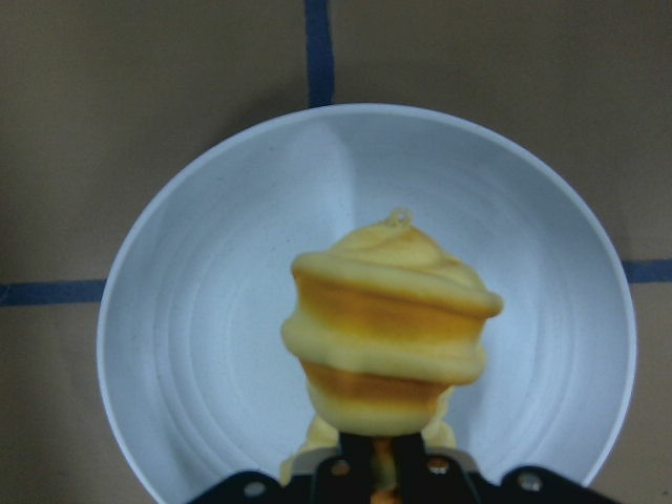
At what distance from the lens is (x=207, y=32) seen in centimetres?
17.9

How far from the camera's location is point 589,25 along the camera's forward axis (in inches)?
6.91

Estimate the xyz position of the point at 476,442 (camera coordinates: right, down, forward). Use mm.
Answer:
(61, 84, 216)

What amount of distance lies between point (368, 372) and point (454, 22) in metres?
0.132

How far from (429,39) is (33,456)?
0.833 ft

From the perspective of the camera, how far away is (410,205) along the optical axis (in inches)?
7.52

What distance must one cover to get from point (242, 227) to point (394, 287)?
9.7 centimetres

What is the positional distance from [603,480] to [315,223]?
182mm

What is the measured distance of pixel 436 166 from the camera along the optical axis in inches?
7.02

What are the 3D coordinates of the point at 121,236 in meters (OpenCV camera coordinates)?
(-0.089, -0.006, 0.200)

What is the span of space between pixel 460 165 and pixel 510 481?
10.6cm

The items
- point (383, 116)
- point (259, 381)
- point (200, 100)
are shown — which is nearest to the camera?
point (383, 116)

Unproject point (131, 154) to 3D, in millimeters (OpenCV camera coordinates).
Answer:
(-81, -38, 191)

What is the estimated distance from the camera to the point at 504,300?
201mm

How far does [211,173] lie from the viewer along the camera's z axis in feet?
0.556

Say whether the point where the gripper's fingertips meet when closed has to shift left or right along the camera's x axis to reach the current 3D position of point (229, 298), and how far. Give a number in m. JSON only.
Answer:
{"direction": "left", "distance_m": 0.057}

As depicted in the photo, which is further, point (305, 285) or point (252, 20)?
point (252, 20)

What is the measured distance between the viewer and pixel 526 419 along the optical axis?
0.209 meters

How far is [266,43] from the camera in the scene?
7.07 inches

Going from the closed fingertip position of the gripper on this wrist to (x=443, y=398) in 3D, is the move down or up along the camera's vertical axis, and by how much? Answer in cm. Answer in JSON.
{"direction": "up", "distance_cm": 1.8}

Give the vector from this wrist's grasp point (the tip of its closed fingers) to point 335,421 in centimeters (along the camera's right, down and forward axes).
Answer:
(-1.2, -1.7, -4.2)

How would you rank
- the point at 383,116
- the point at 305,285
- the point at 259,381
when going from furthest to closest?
1. the point at 259,381
2. the point at 383,116
3. the point at 305,285

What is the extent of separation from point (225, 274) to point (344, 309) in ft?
0.320

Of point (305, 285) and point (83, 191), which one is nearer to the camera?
point (305, 285)

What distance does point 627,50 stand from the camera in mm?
177

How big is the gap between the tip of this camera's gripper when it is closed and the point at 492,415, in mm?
79

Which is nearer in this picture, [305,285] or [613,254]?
[305,285]
